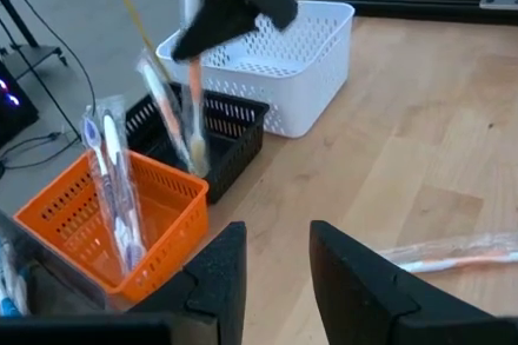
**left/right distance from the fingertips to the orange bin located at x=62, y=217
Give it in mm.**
Estimate: 181 mm to the left.

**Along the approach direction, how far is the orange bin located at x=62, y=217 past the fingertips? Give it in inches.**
Approximately 9 in.

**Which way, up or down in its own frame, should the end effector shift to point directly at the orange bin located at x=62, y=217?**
Move down.

